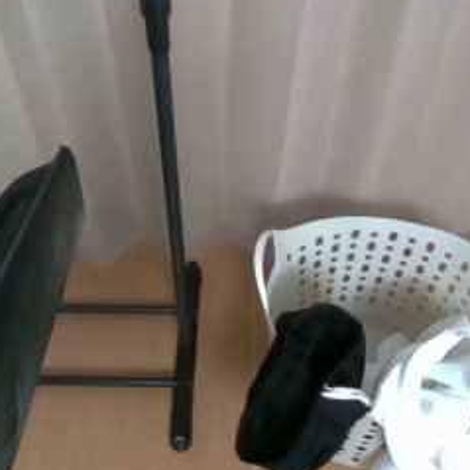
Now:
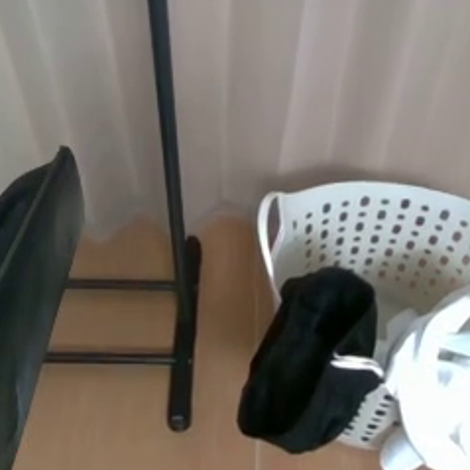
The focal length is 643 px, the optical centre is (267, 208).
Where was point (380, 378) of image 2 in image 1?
[367, 407]
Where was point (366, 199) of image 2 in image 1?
[357, 232]
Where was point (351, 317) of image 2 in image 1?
[340, 351]
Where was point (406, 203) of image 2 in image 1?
[394, 236]
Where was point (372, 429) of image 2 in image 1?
[361, 451]
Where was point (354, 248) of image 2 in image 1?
[346, 276]
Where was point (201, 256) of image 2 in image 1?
[201, 280]
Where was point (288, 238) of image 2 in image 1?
[282, 270]
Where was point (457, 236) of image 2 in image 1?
[442, 267]
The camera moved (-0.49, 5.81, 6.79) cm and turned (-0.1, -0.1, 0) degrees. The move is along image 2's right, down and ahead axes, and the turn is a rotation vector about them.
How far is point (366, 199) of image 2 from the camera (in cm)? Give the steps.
Same point in image 1: (357, 232)
Lens distortion: small
With the camera's turn undone = (357, 232) rotated by (0.1, 0.1, 0) degrees = (358, 231)
Parallax in y = 231 - 199 = 32 px
Pixels from centre = 231 - 208 = 23 px
Depth = (focal length * move down - pixels from centre * move ahead) / parallax = (643 * 5.81 - 23 * 6.79) / 32 = (3735.83 - 156.17) / 32 = 3579.66 / 32 = 111.9 cm
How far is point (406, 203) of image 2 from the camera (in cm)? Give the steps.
Same point in image 1: (394, 236)
Lens distortion: small
With the camera's turn undone = (394, 236) rotated by (0.1, 0.1, 0) degrees = (395, 235)
Parallax in y = 235 - 203 = 32 px
Pixels from centre = 235 - 208 = 27 px
Depth = (focal length * move down - pixels from centre * move ahead) / parallax = (643 * 5.81 - 27 * 6.79) / 32 = (3735.83 - 183.33) / 32 = 3552.5 / 32 = 111.0 cm
